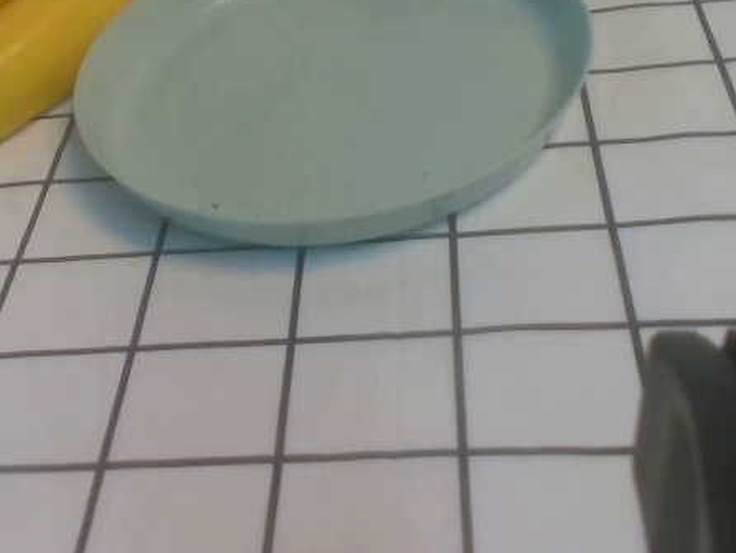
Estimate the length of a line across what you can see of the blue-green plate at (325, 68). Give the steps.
Actual size ~ 18.3 cm
Edges: (77, 119), (592, 46)
Apparent size = sqrt((592 - 77)**2 + (119 - 46)**2) = 520 px
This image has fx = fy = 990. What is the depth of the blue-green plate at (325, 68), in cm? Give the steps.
Distance = focal length * actual size / apparent size = 990 * 18.3 / 520 = 34.8 cm
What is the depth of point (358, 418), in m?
0.268
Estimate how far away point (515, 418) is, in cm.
26.2
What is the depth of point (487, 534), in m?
0.240
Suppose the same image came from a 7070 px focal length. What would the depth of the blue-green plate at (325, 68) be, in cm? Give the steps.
Distance = focal length * actual size / apparent size = 7070 * 18.3 / 520 = 248.8 cm
